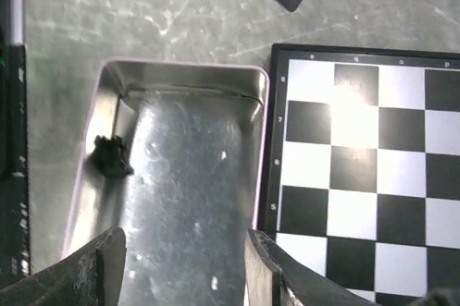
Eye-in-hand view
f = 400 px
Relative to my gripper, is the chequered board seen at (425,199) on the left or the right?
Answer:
Right
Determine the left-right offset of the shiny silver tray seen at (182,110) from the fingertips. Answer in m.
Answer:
0.008 metres left
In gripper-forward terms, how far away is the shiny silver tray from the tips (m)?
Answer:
0.164 metres
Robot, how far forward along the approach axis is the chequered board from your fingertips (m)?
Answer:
0.084 metres
